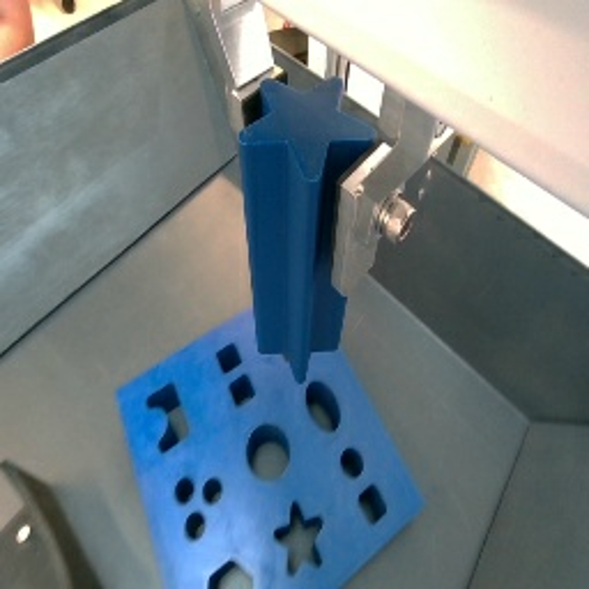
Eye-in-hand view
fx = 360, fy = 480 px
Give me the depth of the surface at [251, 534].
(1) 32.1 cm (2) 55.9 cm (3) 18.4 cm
1
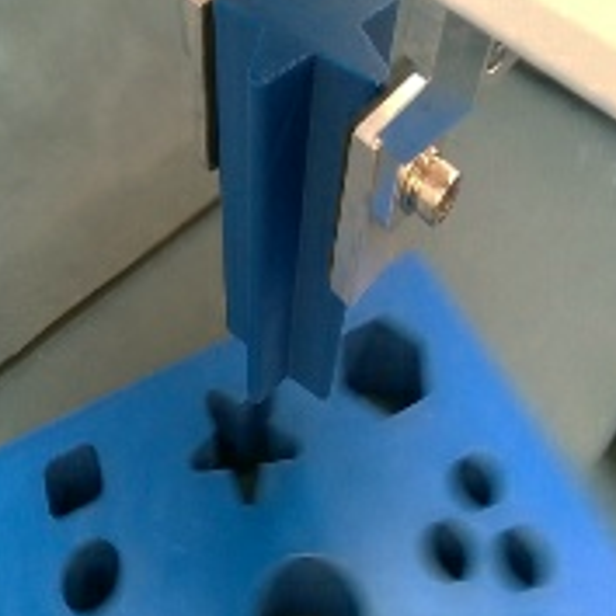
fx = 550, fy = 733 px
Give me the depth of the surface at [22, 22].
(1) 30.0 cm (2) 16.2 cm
1
